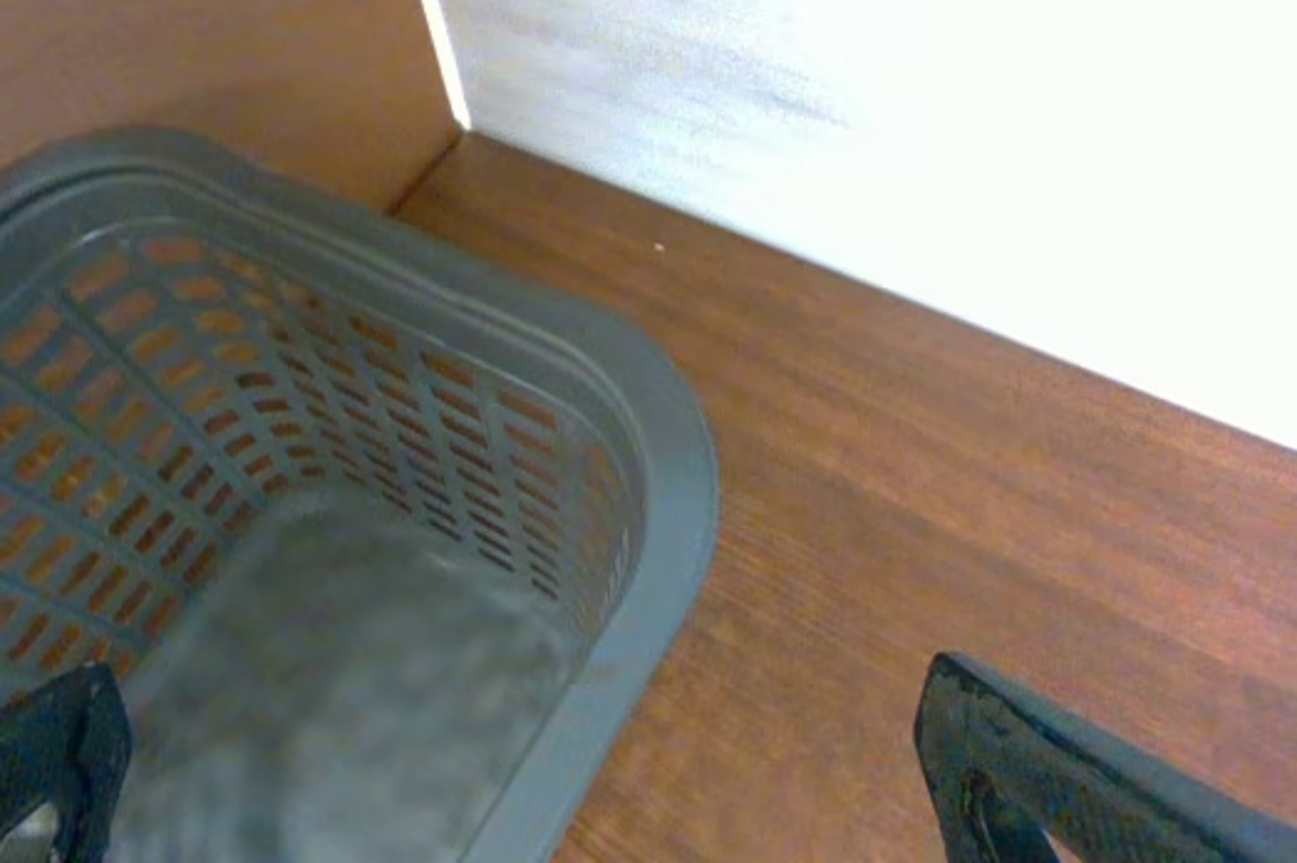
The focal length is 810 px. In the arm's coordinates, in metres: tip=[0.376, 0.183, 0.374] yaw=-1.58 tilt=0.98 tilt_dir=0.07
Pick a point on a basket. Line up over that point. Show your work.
Basket: pixel (655, 455)
Going straight down, the gripper lands at: (578, 786)
Gap right in the image ≈ 0.022 m
Gap up in the image ≈ 0.080 m
Image right, in the arm's axes = (cos(yaw), sin(yaw)) = (cos(-1.58), sin(-1.58)) = (-0.009, -1.000)
Image up, in the arm's axes = (-sin(yaw), cos(yaw)) = (1.000, -0.009)
Move = gap right * image right + gap up * image up = 0.022 * (-0.009, -1.000) + 0.080 * (1.000, -0.009) = (0.080, -0.023) m
Target = tip + move = (0.376, 0.183) + (0.080, -0.023) = (0.456, 0.160) m
Length of the move = sqrt(0.080^2 + (-0.023)^2) = 0.083 m
Lined up before the move (within 0.02 m)? 0.083 >= 0.02, so no
